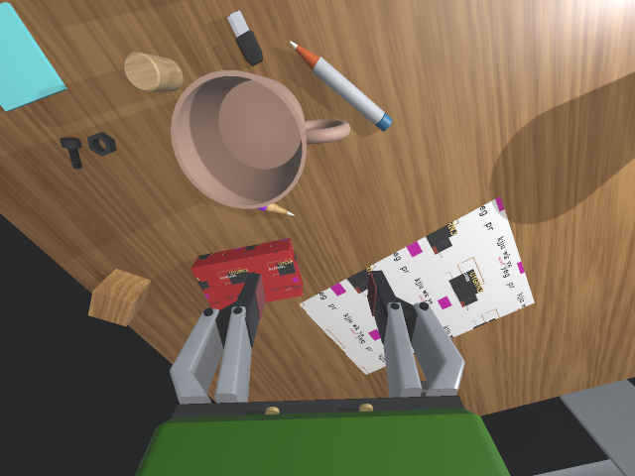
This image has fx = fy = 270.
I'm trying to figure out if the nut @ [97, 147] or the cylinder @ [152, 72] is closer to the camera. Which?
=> cylinder
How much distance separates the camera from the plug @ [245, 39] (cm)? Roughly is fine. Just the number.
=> 23
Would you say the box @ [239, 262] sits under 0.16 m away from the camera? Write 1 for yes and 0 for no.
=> 0
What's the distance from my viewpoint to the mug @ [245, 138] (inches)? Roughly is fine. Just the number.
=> 11
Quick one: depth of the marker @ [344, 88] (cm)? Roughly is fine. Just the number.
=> 24
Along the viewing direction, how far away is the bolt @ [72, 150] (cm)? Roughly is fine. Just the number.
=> 26
